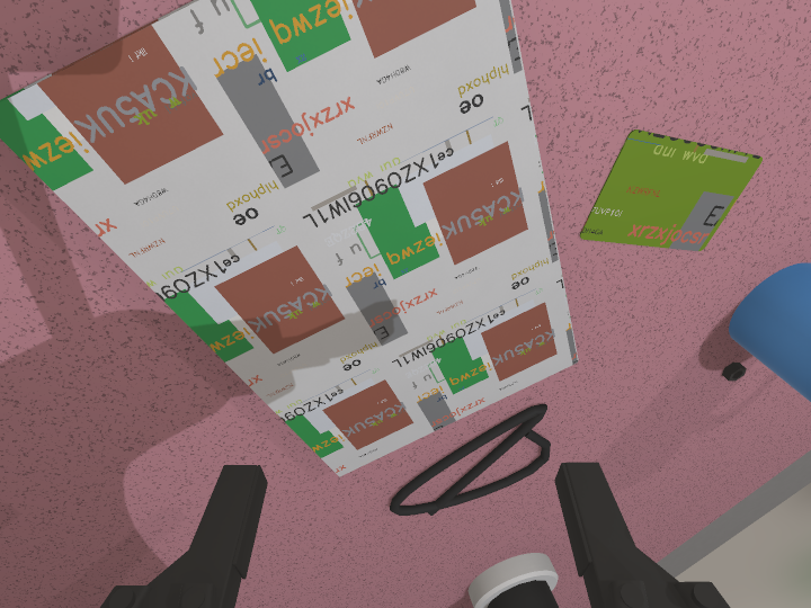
**Question:** lateral offset of the card near (668, 193) from the gripper fingers?
**Answer:** 0.128 meters to the right

**Question:** Is pixel (195, 92) left or right of the robot hand?
**Answer:** left

**Question:** Sideways, where's the nut near (733, 372) compared to the fingertips?
**Answer:** 0.237 meters to the right

**Question:** how far ahead of the gripper tips is the book near (322, 203) along its axis
**Answer:** 0.088 meters

**Question:** By how much should the gripper move forward to bring its tips level with the nut near (733, 372)?
**Answer:** 0.157 meters

**Question:** Which is nearer to the fingers' tips: pixel (402, 17) or pixel (632, 10)?
**Answer:** pixel (402, 17)

**Question:** how far sideways is the book near (322, 203) from the tool tip
**Answer:** 0.031 meters to the left

